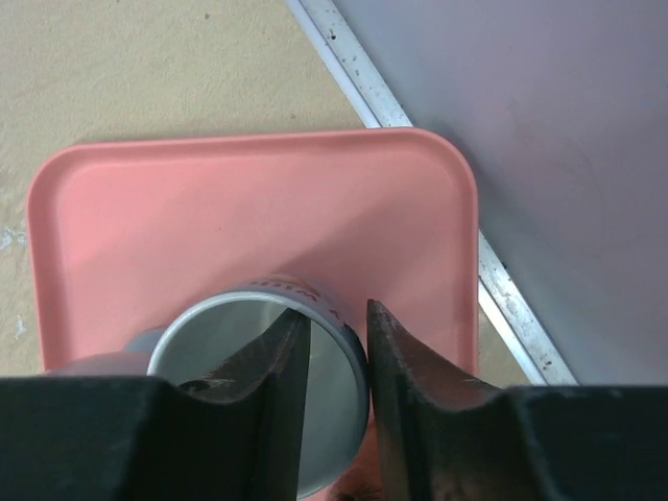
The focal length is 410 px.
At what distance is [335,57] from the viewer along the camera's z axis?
21.4 centimetres

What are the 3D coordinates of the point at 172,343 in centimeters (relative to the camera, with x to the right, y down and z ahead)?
(-5.4, 2.8, 13.0)

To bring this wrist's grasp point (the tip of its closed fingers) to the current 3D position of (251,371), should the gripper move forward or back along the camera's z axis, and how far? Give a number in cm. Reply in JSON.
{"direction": "back", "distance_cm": 6.9}

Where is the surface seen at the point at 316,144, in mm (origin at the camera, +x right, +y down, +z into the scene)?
(-12, -54, 197)

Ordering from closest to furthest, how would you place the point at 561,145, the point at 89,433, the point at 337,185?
1. the point at 89,433
2. the point at 561,145
3. the point at 337,185

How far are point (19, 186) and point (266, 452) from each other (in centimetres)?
23.0

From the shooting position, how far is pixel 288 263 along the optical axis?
20.8 cm

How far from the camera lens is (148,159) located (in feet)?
0.674

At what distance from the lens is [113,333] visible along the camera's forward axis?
8.55 inches

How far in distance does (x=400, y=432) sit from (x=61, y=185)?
22.0cm

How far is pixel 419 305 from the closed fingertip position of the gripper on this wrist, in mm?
69

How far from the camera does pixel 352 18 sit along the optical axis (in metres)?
0.215

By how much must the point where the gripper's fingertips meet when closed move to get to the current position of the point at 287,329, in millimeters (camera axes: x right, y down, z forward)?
(-13, 1, -41)

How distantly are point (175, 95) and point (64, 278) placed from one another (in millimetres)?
112

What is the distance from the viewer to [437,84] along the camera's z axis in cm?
17.4

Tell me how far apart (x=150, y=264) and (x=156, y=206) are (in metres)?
0.030

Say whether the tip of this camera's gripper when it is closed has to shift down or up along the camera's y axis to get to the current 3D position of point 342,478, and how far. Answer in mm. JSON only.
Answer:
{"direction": "down", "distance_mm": 97}

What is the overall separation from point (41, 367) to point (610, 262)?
279 mm

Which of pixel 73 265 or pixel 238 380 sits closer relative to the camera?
pixel 238 380

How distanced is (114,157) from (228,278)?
0.273 ft

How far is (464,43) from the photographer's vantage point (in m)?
0.136

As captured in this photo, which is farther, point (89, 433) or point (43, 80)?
point (43, 80)

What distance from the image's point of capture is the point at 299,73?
0.660 feet

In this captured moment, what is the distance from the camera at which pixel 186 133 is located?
0.207 meters

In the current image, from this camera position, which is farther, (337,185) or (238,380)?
(337,185)

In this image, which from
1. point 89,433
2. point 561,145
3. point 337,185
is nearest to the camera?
point 89,433

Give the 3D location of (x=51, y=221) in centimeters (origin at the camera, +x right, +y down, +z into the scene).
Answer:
(-15.0, -1.8, 21.0)
